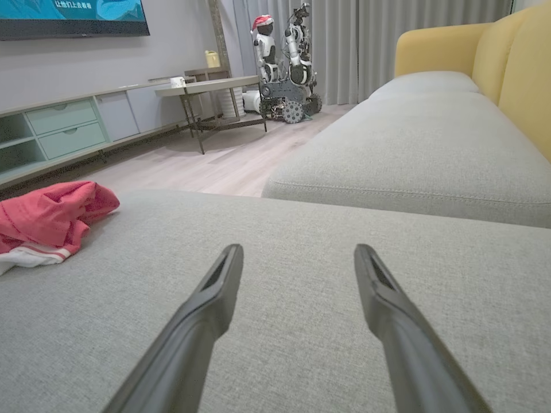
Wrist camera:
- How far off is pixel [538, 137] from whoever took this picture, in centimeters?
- 64.3 centimeters
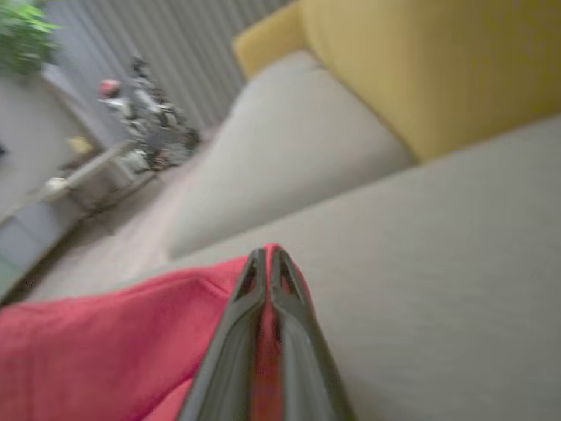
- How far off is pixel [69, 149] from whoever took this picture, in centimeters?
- 301.7 centimeters
